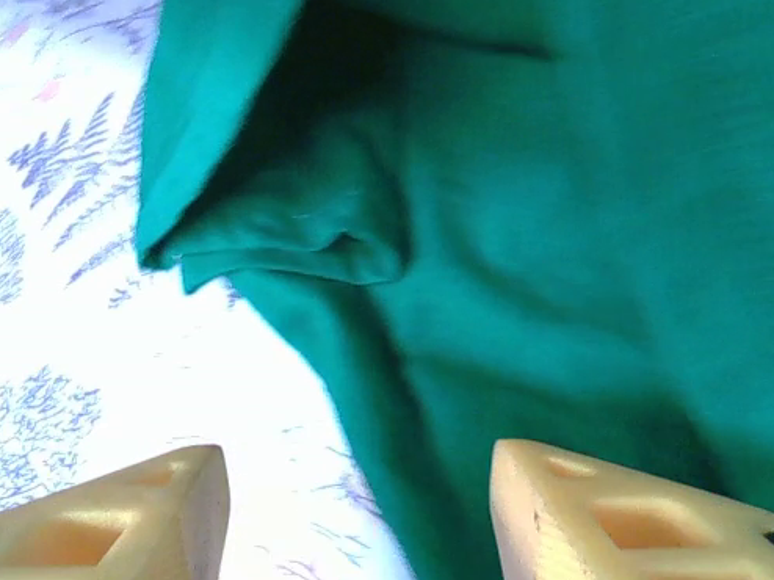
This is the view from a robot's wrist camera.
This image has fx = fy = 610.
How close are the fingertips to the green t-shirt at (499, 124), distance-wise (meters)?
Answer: 0.122
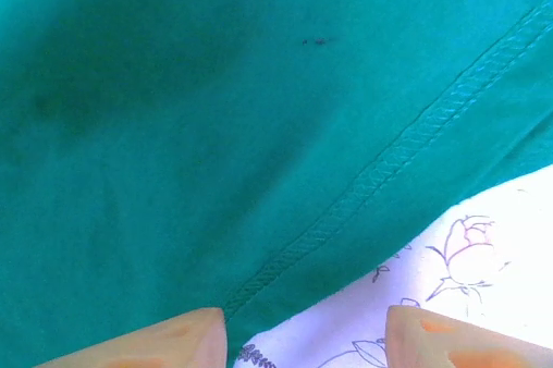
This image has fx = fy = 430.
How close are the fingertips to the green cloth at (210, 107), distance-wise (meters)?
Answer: 0.068
